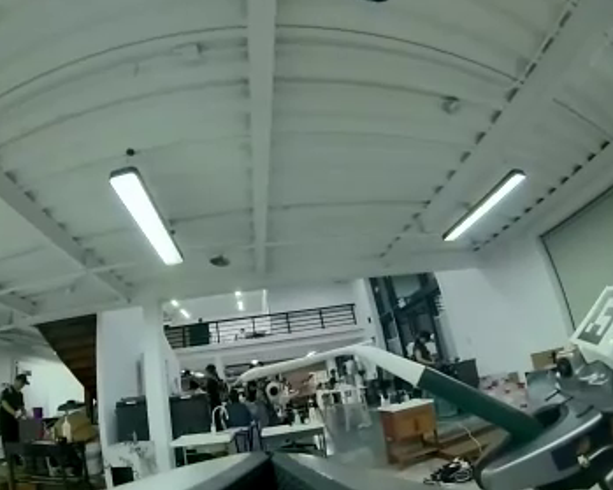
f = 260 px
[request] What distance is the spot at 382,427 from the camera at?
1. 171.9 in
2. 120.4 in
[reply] 2
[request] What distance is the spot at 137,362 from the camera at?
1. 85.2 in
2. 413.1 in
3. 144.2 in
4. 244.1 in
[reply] 3
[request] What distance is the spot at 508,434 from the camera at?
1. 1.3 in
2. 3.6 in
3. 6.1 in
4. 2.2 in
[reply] 3
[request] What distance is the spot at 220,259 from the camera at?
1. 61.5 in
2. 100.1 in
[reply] 2
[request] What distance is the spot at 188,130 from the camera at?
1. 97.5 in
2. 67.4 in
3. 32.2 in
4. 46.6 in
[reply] 2
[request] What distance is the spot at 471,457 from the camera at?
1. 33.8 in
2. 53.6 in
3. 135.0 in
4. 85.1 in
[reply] 4
